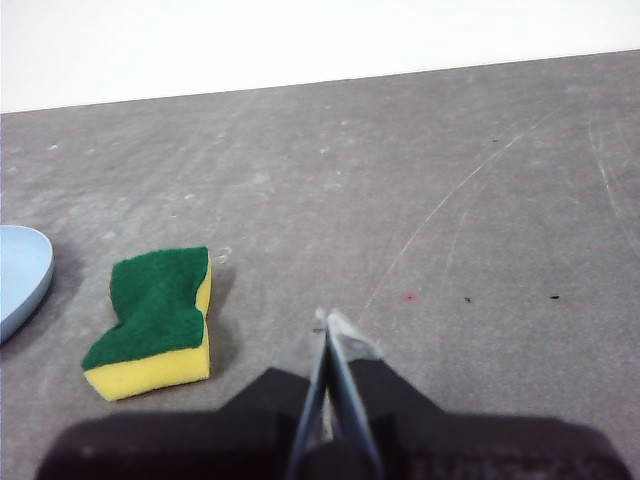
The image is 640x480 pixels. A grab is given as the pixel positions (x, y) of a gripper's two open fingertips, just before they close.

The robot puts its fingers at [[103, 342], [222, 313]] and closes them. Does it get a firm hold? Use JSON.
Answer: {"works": true}

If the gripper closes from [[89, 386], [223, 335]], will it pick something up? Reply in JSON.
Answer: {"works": true}

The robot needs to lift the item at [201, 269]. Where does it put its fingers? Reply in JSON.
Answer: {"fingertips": [[96, 332], [228, 304]]}

